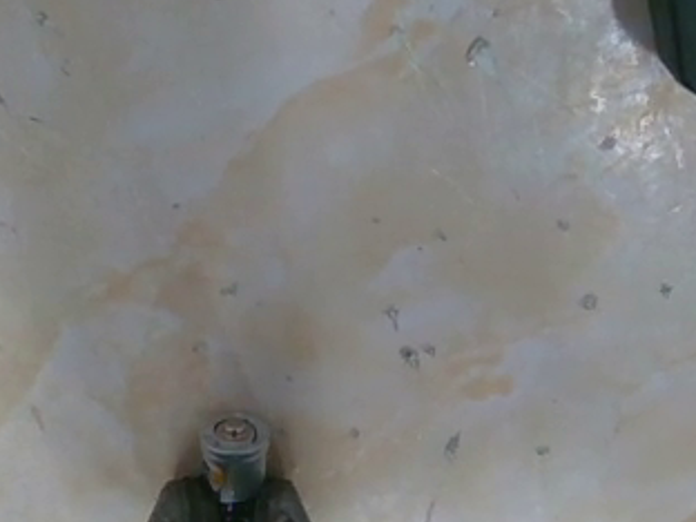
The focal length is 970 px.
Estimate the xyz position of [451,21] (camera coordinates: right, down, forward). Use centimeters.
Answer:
(1.1, -2.7, 11.5)

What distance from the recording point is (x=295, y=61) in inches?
4.55

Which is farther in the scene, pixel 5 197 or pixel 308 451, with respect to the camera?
pixel 308 451

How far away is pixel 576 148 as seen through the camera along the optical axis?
0.403 ft

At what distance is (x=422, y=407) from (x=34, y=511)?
6.3 centimetres

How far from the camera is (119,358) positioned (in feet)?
0.436

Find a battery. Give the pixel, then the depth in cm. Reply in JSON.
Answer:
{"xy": [233, 449], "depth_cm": 13.6}

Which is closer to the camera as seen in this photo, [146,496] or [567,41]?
[567,41]

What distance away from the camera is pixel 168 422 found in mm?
139

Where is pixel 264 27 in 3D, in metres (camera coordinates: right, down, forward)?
(-0.010, -0.026, 0.113)

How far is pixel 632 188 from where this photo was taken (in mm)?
126

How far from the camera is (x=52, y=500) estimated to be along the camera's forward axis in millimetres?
144

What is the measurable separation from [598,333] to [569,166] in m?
0.026

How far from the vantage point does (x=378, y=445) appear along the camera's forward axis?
0.143 metres

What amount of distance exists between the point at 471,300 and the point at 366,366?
0.017 meters

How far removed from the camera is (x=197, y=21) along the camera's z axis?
4.43 inches
